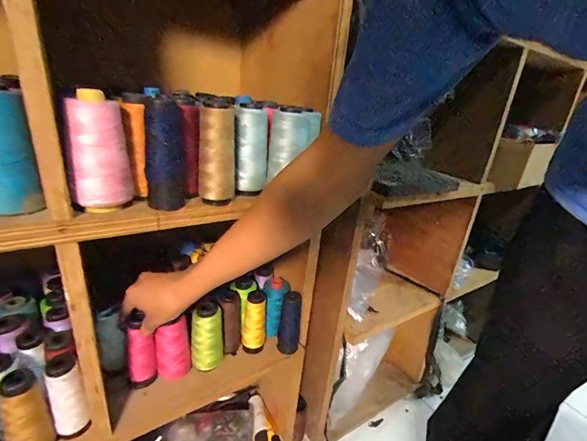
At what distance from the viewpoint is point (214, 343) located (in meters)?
0.51

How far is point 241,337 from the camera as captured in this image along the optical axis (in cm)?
58.0

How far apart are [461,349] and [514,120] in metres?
0.79

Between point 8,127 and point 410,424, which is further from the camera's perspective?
point 410,424

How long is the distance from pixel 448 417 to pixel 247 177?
63.2 centimetres

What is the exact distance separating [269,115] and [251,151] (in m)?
0.05

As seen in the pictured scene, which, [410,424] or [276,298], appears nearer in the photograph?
[276,298]

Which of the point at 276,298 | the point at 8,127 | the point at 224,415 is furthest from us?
the point at 224,415

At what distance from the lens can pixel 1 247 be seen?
280 millimetres

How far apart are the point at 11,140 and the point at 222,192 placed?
0.19 m

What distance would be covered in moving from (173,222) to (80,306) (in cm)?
12.8

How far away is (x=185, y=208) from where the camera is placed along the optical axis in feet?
1.20

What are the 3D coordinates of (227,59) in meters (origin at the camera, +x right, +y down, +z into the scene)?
(-0.125, -0.305, 0.600)

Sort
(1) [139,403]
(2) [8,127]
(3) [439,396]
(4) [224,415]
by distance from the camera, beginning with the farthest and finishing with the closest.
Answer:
(3) [439,396]
(4) [224,415]
(1) [139,403]
(2) [8,127]

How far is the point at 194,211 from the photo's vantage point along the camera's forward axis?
1.217 feet

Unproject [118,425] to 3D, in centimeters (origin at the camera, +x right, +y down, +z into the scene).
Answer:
(-24.1, 28.3, 43.8)

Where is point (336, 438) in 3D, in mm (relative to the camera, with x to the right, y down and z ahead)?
(108, 550, 799)

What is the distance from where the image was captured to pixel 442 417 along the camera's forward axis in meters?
0.65

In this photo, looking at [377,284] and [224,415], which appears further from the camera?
[377,284]

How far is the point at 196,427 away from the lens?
66.9 cm

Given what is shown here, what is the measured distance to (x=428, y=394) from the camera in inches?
37.43

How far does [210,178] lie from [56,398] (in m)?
0.33

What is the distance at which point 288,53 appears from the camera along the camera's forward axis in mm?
482
